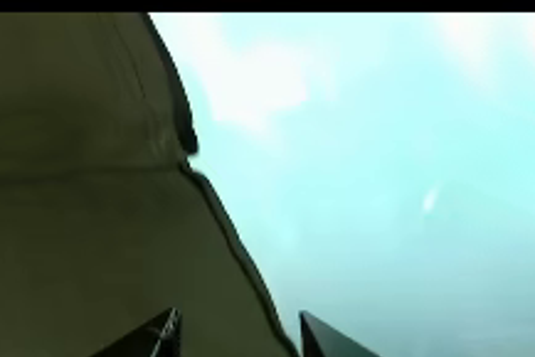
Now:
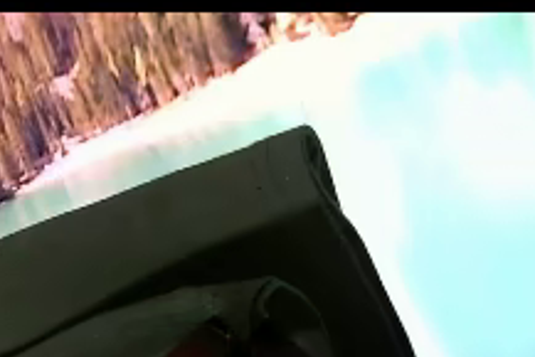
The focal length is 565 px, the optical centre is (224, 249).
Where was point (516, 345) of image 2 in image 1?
[294, 104]
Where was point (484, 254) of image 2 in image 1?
[274, 35]
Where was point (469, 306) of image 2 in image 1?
[265, 76]
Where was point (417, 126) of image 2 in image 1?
out of view
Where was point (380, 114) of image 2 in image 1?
out of view
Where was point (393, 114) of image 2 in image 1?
out of view
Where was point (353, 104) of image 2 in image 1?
out of view
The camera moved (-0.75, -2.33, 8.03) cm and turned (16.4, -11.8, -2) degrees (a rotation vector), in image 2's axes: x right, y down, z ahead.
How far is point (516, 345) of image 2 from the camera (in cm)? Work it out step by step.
Same point in image 1: (294, 104)
Lens distortion: small
Corrected for the turn = (294, 104) rotated by (-16.4, 11.8, 2) degrees = (416, 271)
Shift in x = 416 - 516 = -100 px
Pixels from centre = 416 - 224 = 192 px
Depth = (focal length * move right - pixels from centre * move ahead) / shift = (565 * (-0.75) - 192 * 8.03) / (-100) = (-423.75 - 1541.76) / (-100) = -1965.51 / (-100) = 19.7 cm
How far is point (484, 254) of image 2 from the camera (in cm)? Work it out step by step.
Same point in image 1: (274, 35)
Lens distortion: small
Corrected for the turn = (274, 35) rotated by (-16.4, 11.8, 2) degrees = (393, 206)
Shift in x = 393 - 484 = -91 px
Pixels from centre = 393 - 224 = 169 px
Depth = (focal length * move right - pixels from centre * move ahead) / shift = (565 * (-0.75) - 169 * 8.03) / (-91) = (-423.75 - 1357.07) / (-91) = -1780.82 / (-91) = 19.6 cm
